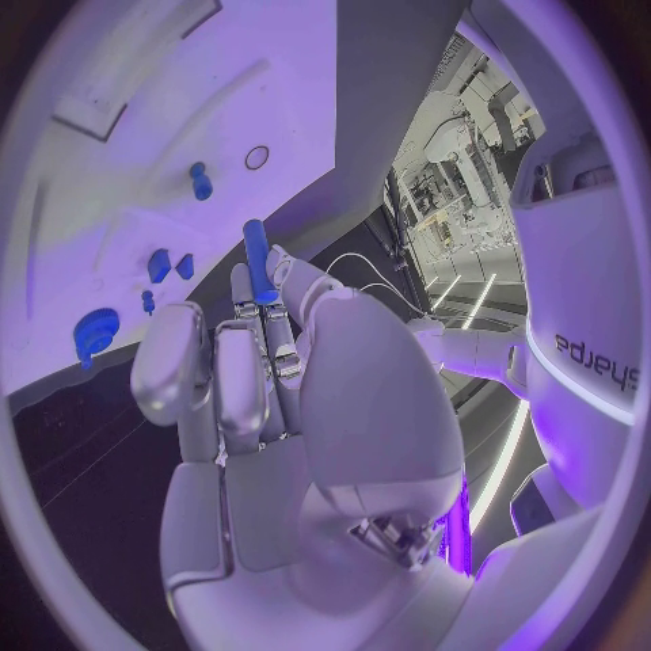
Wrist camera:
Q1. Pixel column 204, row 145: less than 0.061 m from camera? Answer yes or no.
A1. No.

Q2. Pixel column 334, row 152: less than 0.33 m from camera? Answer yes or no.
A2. Yes.

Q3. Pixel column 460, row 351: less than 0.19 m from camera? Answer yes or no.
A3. No.

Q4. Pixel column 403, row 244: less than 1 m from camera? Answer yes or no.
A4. Yes.

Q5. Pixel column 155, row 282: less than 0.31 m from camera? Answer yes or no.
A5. Yes.

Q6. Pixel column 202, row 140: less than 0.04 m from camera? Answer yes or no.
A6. No.

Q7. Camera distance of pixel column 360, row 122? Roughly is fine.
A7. About 0.16 m.

